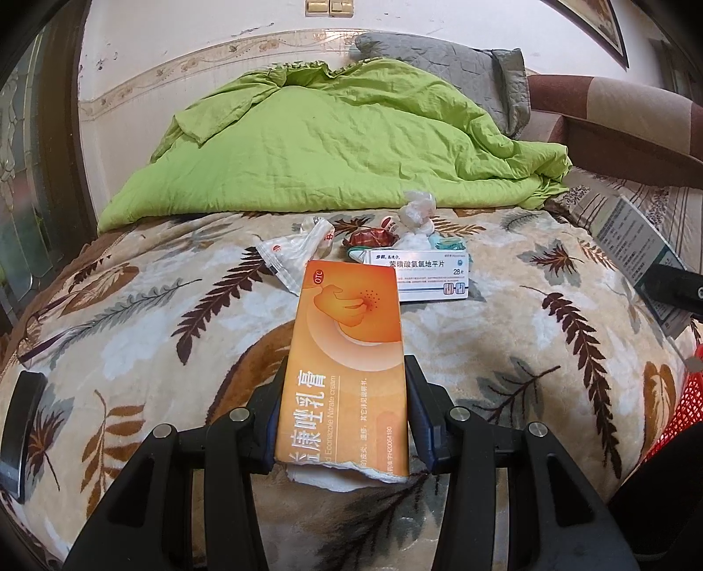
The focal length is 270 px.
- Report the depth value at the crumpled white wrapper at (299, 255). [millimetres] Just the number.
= 288
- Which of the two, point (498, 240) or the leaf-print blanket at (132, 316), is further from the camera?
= point (498, 240)
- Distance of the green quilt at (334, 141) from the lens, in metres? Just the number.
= 0.559
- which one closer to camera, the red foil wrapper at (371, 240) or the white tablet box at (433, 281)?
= white tablet box
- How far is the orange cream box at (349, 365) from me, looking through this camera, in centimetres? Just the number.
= 10.1
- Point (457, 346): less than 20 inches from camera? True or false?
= true
